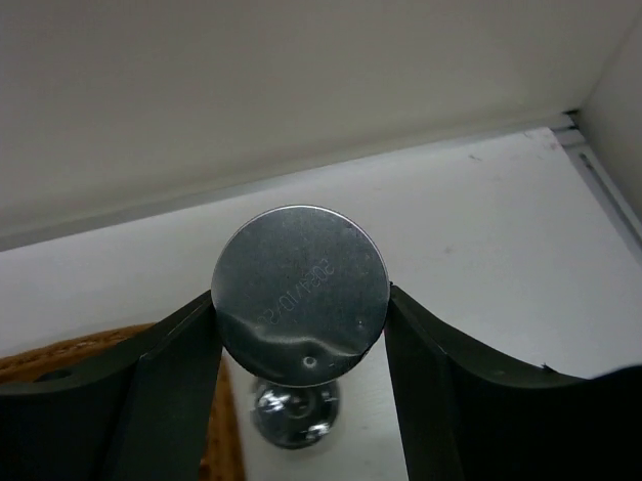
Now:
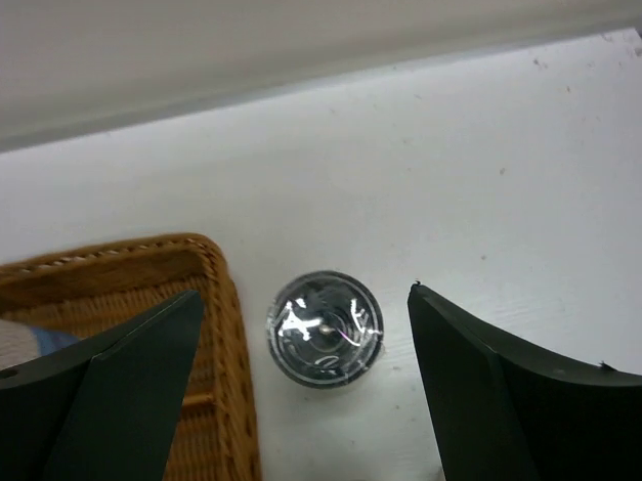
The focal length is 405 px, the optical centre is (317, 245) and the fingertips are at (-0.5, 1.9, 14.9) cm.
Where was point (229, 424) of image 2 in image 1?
out of view
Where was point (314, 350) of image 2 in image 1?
[286, 419]
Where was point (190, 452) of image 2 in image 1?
out of view
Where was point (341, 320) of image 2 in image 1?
[309, 391]
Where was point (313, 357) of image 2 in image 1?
[285, 425]
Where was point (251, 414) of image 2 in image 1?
[240, 476]
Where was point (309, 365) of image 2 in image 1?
[282, 432]
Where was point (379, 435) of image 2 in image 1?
out of view
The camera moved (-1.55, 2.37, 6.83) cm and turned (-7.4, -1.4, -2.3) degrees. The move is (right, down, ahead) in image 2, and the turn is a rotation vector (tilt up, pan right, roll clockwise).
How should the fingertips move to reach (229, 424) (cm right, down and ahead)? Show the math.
Same point in image 1: out of view, so can't triangulate
Estimated depth ≈ 26.5 cm
Right of the camera ≈ -5.8 cm
Down from the camera ≈ 11.9 cm
Offset = (right, down, depth) - fingertips = (-5.8, 11.9, 26.5) - (-0.5, 1.9, 14.9) = (-5.3, 10.0, 11.6) cm
Between the fingers? no
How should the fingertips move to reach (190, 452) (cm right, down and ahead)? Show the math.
Same point in image 1: out of view, so can't triangulate
Estimated depth ≈ 31.0 cm
Right of the camera ≈ -9.8 cm
Down from the camera ≈ 16.1 cm
Offset = (right, down, depth) - fingertips = (-9.8, 16.1, 31.0) - (-0.5, 1.9, 14.9) = (-9.3, 14.2, 16.1) cm
Between the fingers? no
